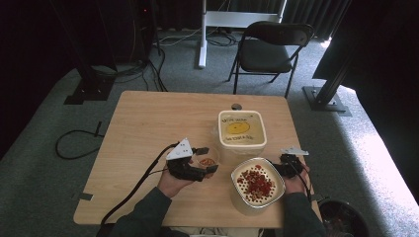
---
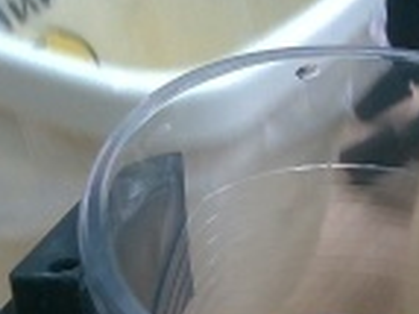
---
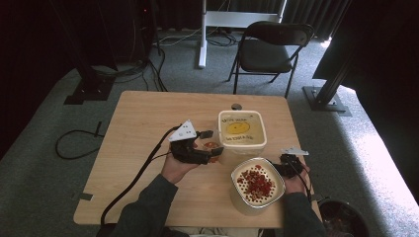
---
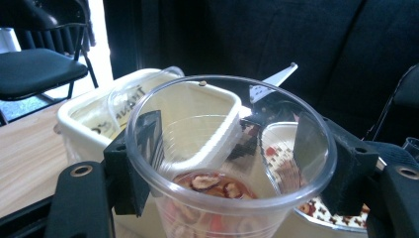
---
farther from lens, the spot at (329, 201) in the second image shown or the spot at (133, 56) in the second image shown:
the spot at (133, 56) in the second image shown
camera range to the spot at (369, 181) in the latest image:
7.2cm
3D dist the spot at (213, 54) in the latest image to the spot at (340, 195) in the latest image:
133.3cm
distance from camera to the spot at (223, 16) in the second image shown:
31.3cm
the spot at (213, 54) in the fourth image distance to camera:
133.8cm
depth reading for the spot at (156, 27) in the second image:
34.2cm
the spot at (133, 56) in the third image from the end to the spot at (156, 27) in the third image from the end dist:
2.0cm
